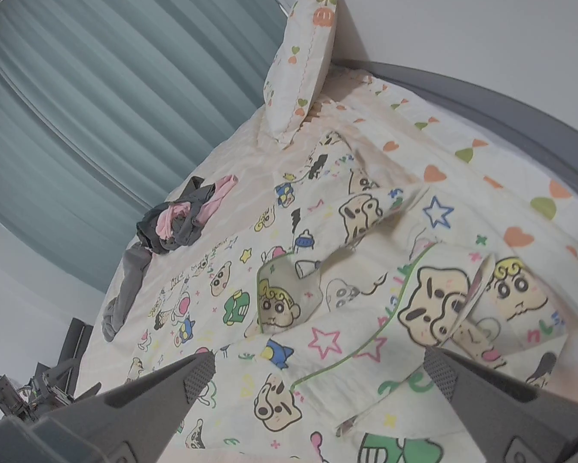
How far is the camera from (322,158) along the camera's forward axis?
12.17 inches

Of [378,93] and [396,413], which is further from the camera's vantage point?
[378,93]

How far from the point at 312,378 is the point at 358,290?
0.268 ft

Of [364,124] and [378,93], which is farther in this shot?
[378,93]

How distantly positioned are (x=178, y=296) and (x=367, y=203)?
1.273ft

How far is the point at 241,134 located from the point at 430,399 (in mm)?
1067

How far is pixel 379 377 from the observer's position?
4.31 inches

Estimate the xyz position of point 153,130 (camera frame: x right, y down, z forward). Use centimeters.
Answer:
(-95.0, -70.4, 137.0)

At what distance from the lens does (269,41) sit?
1153 mm

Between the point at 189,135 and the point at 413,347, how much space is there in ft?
5.597

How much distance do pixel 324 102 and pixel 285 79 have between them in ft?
0.356

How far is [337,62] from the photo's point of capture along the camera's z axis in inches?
30.51

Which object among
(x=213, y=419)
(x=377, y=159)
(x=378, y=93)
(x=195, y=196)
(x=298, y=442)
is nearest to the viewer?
(x=298, y=442)

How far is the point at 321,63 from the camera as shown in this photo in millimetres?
434

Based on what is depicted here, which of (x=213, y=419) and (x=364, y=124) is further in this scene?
(x=364, y=124)

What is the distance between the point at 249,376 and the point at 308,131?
46.4 cm

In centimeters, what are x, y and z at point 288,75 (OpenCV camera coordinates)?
(-0.8, -37.1, 47.2)

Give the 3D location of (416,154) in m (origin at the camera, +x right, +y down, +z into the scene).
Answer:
(0.141, -0.088, 0.220)

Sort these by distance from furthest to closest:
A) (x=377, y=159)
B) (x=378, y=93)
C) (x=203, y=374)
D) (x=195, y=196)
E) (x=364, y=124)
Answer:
(x=195, y=196)
(x=378, y=93)
(x=364, y=124)
(x=377, y=159)
(x=203, y=374)

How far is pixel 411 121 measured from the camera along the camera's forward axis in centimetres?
28.5

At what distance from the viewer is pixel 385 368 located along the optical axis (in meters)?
0.111

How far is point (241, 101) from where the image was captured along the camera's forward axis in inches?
53.69

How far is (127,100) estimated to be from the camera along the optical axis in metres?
1.202
